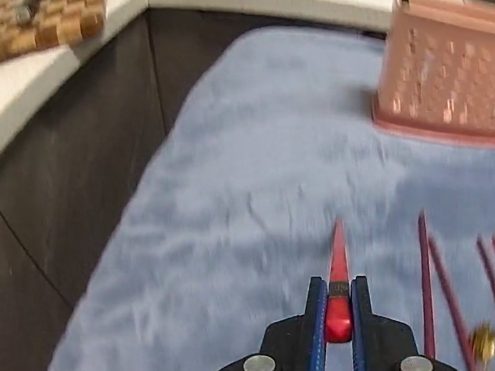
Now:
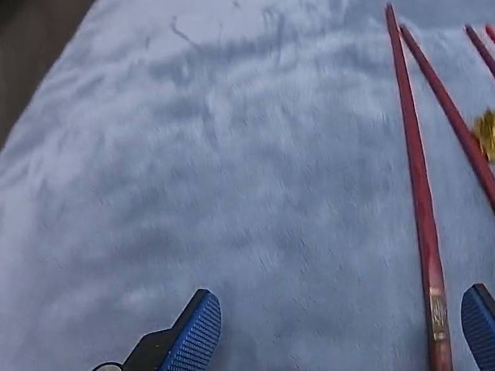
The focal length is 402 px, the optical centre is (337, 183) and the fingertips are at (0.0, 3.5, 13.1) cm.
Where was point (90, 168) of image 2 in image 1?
[198, 339]
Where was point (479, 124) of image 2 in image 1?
[475, 332]
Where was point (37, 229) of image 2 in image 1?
out of view
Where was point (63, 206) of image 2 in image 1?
[179, 367]
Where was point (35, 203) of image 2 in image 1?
[151, 357]
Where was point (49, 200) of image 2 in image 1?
[164, 358]
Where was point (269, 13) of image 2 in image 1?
[328, 211]
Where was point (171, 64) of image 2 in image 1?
[253, 251]
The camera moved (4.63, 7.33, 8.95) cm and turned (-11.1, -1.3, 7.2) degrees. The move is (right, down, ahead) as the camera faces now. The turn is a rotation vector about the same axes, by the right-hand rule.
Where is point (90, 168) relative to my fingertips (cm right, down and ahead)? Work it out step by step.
In image 1: (198, 339)
Lens distortion: too large to triangulate
Depth ~ 17.6 cm
Right of the camera ~ -12.5 cm
Down from the camera ~ -0.7 cm
Offset = (right, down, depth) - fingertips = (-12.5, -0.7, 17.6) - (0.0, 3.5, 13.1) = (-12.5, -4.2, 4.5) cm
Between the fingers? no
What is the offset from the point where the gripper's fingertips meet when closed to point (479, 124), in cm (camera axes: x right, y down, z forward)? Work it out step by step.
In image 1: (475, 332)
Lens distortion: too large to triangulate
Depth ~ 19.1 cm
Right of the camera ~ 7.1 cm
Down from the camera ~ -2.9 cm
Offset = (right, down, depth) - fingertips = (7.1, -2.9, 19.1) - (0.0, 3.5, 13.1) = (7.1, -6.4, 6.0) cm
Between the fingers? no
